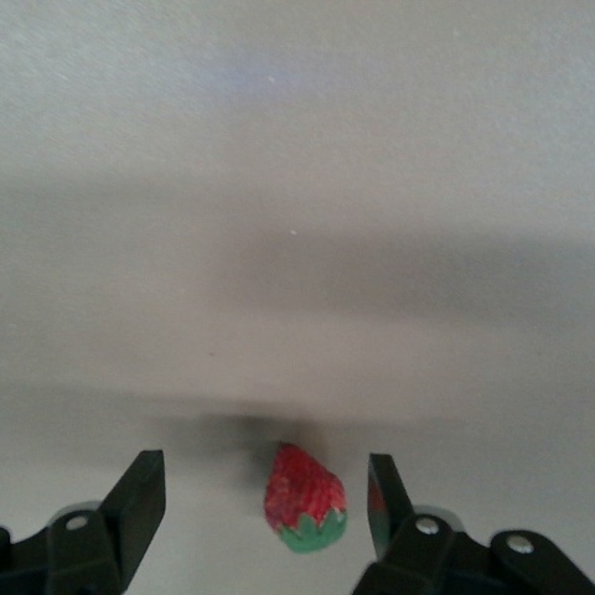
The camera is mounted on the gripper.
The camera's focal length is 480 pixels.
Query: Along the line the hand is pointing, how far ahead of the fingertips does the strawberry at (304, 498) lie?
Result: Around 8 mm.
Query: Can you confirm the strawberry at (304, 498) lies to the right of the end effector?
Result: Yes.
